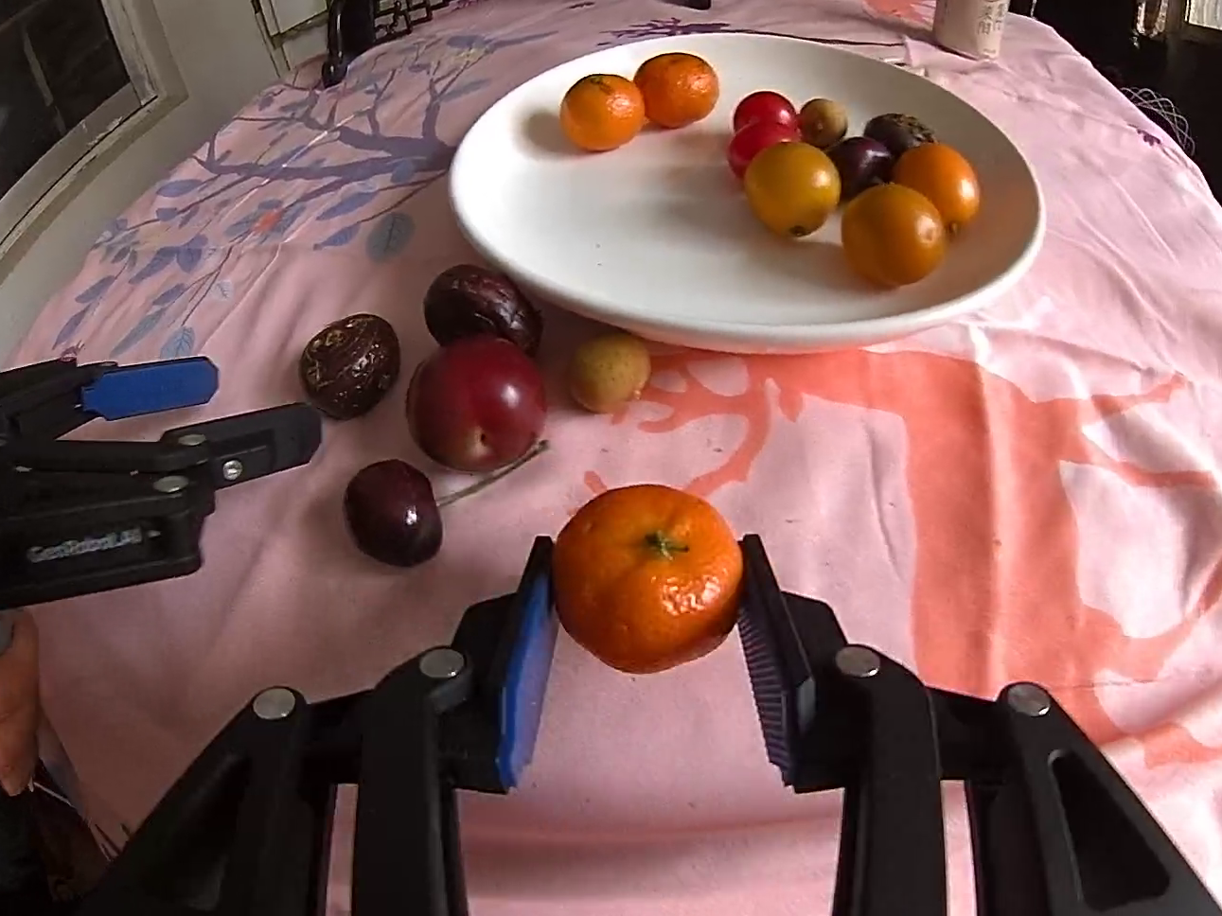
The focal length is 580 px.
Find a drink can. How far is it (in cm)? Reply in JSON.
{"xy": [972, 7], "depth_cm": 34.3}
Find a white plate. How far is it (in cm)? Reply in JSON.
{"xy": [621, 260], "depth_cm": 21.4}
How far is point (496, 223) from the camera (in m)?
0.207
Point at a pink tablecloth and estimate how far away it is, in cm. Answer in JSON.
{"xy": [1038, 499], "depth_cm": 14.6}
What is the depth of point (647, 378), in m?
0.187
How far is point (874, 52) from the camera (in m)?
0.360
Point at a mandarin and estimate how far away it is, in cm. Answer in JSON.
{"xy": [646, 578], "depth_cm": 10.1}
